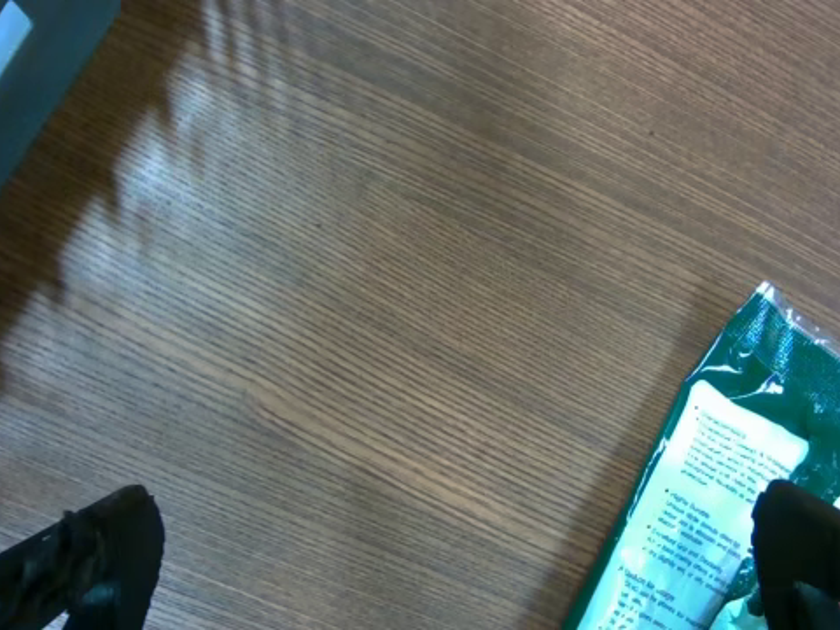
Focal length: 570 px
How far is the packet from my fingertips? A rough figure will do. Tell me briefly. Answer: About 18 centimetres straight-line.
